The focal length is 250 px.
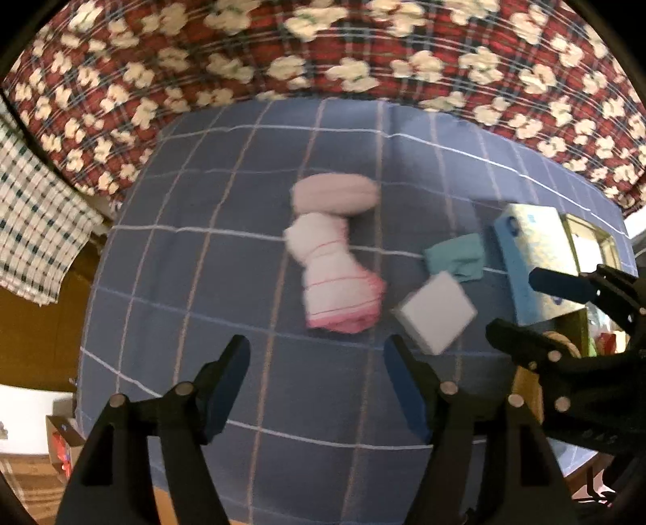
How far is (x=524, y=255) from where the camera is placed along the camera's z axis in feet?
0.601

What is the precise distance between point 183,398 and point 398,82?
42.5 cm

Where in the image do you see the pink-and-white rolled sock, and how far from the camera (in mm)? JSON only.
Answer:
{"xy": [337, 278], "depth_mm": 180}

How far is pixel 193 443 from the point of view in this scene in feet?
0.163

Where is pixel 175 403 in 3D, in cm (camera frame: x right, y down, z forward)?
(-4.7, 4.2, 6.4)

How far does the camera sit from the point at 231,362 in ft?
0.300

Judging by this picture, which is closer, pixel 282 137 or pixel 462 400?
pixel 462 400

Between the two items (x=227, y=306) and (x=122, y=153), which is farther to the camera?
(x=122, y=153)

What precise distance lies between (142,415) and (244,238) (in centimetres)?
20.6

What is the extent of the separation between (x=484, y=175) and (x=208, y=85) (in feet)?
1.538

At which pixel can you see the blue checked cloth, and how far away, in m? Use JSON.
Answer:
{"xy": [210, 291], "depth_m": 0.228}

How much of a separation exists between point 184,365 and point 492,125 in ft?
1.916

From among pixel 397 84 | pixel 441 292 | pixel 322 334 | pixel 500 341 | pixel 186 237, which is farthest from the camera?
pixel 397 84

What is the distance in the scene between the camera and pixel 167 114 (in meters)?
0.362

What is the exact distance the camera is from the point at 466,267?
0.218 meters

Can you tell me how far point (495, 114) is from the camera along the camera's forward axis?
27.3cm

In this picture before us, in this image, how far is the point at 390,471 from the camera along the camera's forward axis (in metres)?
0.165

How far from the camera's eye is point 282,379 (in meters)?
0.200

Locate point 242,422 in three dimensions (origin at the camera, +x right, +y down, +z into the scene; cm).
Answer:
(-6.6, 13.2, 18.7)
